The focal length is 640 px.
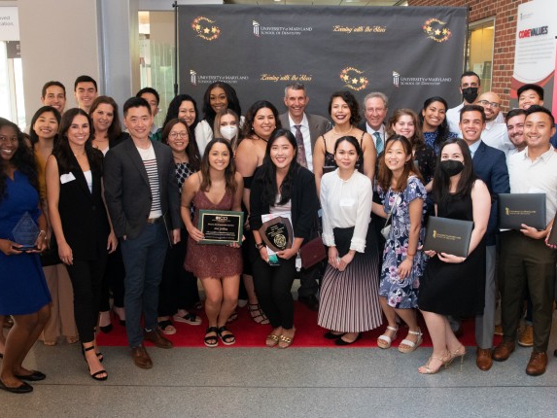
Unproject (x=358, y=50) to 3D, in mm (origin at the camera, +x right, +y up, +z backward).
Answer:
(872, 1736, -7008)

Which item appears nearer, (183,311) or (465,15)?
(183,311)

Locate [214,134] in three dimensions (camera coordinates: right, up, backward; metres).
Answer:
(-0.53, 0.62, -5.39)

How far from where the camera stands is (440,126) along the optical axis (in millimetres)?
5278

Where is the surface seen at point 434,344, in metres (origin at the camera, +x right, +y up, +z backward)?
(1.08, -0.94, -4.44)

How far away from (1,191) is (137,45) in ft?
13.5

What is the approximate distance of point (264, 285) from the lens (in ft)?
15.9

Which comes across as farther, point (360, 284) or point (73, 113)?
point (360, 284)

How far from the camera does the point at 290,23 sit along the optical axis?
6926mm

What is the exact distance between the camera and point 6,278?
12.8 ft

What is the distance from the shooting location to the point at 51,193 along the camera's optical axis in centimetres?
408

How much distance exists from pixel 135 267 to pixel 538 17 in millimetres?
4887

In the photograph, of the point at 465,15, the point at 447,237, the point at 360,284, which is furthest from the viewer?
the point at 465,15

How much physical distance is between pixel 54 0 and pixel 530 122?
16.6 ft

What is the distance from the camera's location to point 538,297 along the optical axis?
4.34 metres

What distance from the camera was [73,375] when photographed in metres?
4.43

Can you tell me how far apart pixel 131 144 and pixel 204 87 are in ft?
9.17

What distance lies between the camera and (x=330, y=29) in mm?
6961

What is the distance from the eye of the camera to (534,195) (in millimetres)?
4121

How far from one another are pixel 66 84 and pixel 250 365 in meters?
4.02

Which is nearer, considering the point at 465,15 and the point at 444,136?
the point at 444,136

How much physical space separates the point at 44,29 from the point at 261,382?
461 centimetres

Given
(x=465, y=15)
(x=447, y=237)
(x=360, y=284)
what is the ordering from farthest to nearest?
(x=465, y=15) → (x=360, y=284) → (x=447, y=237)
